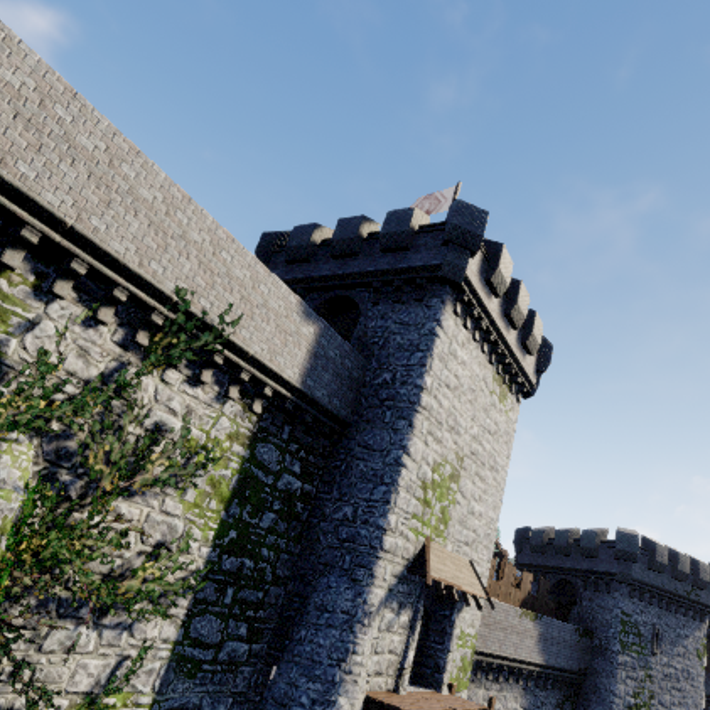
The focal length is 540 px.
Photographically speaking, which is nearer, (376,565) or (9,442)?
(9,442)

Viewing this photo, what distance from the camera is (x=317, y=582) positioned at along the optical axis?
16848mm

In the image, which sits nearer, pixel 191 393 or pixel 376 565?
pixel 191 393

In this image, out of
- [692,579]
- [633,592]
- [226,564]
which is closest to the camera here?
[226,564]

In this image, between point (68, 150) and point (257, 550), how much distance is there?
11.3 metres

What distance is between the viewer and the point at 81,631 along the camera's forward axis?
1230 cm

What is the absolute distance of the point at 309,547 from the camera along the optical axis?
17.7 meters

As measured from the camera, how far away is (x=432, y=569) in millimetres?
17642

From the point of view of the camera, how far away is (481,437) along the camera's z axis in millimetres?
22579

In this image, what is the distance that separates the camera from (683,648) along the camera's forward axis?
33.7 m

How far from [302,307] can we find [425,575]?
9.53 m

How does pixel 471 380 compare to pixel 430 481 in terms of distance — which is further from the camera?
pixel 471 380

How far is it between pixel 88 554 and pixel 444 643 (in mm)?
13782

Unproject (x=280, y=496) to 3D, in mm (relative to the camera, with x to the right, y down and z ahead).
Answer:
(-2236, 4546, 17202)

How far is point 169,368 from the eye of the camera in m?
14.2

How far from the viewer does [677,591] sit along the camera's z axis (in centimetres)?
3408

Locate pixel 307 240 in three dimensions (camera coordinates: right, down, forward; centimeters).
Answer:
(-188, -491, 2449)

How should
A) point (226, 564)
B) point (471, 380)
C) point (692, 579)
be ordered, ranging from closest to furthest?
point (226, 564)
point (471, 380)
point (692, 579)

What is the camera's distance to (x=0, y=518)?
10.7m

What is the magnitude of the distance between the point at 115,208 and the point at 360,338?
10.2 m

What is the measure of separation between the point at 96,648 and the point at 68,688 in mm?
870

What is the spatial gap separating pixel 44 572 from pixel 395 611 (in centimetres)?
1004

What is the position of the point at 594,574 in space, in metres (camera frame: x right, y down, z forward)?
(16.60, 15.20, 34.52)
